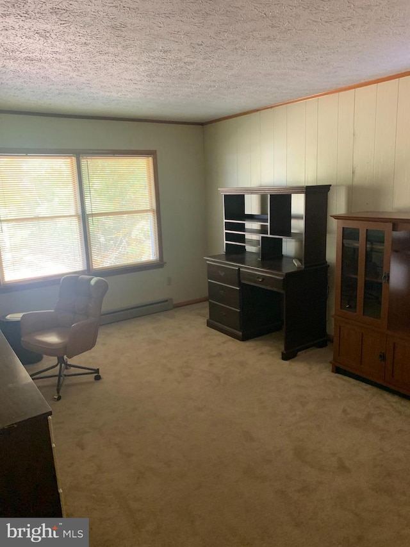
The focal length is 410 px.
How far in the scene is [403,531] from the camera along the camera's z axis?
1920mm

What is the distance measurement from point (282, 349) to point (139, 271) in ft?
7.05

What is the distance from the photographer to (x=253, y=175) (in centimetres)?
486

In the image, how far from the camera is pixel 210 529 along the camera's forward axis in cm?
198

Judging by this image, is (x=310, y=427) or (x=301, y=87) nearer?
(x=310, y=427)

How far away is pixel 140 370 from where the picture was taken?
3.72 metres

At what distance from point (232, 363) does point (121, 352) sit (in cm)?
116

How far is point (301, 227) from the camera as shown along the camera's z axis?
4301mm

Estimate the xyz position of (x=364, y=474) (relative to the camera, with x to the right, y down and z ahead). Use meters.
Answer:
(0.91, 1.14, 2.31)

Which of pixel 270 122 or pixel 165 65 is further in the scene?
pixel 270 122

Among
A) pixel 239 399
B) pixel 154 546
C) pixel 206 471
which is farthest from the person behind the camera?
pixel 239 399

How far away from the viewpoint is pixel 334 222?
158 inches

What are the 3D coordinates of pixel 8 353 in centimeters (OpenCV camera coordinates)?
(-111, 45, 230)

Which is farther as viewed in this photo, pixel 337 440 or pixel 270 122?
pixel 270 122

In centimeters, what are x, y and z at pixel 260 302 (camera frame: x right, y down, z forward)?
(60, 32, 441)

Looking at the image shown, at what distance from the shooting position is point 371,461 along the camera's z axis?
2.42 metres

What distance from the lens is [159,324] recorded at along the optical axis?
4.97 metres

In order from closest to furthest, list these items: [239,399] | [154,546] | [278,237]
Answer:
[154,546] < [239,399] < [278,237]

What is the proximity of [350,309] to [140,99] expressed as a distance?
2.69 meters

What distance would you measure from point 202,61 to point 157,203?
2695mm

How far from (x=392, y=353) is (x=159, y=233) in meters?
3.24

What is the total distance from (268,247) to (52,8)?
3029 mm

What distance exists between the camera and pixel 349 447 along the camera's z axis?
8.34 ft
